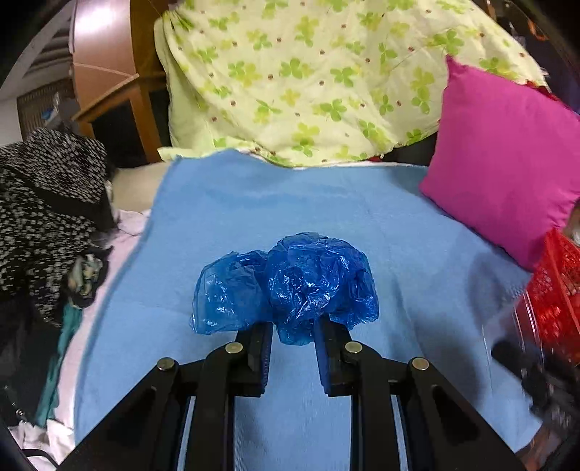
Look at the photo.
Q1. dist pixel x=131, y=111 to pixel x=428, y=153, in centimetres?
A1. 113 cm.

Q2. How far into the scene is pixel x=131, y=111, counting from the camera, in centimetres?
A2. 58 cm.

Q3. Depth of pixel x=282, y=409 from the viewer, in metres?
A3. 0.19 m.

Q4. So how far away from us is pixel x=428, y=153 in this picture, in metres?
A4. 0.63 m.

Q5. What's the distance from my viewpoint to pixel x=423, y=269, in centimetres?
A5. 31 cm.

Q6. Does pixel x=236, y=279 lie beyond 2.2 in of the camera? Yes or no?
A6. Yes.

